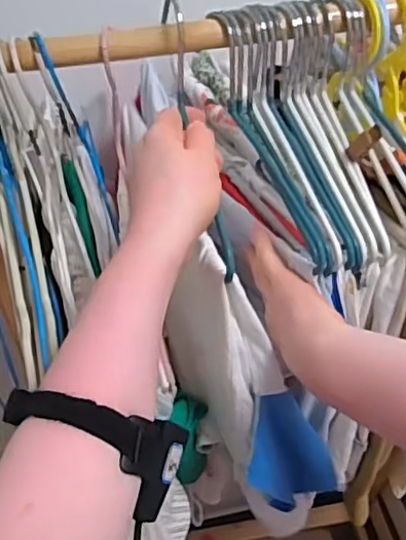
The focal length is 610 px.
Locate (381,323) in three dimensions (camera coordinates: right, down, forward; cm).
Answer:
(16.1, 4.9, 53.6)

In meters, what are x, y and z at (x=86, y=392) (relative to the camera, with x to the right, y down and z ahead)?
(-0.066, 0.071, 0.341)

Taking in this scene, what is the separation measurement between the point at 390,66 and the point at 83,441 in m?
0.41

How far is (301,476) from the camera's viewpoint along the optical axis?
57.7cm

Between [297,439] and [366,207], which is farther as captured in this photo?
[297,439]

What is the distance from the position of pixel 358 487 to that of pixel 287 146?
431 millimetres

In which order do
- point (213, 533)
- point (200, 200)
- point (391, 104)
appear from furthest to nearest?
1. point (213, 533)
2. point (391, 104)
3. point (200, 200)

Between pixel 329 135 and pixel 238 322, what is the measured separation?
0.17m

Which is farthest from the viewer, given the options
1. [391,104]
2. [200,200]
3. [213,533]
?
[213,533]

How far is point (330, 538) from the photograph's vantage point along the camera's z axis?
56.04 inches

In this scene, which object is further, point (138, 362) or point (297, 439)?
point (297, 439)

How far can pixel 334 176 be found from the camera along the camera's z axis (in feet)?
1.69

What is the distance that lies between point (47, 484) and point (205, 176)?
230mm

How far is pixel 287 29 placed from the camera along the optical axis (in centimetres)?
48.7

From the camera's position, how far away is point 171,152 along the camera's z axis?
0.44 metres

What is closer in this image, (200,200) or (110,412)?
(110,412)

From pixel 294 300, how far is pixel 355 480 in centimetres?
35.9

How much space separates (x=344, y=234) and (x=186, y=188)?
0.506ft

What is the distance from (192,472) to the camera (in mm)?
695

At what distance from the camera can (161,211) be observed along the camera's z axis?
40.9cm

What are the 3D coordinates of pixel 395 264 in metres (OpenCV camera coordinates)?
(0.161, -0.003, 0.510)

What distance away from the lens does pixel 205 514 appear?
0.76m

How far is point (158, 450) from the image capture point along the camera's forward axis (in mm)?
392
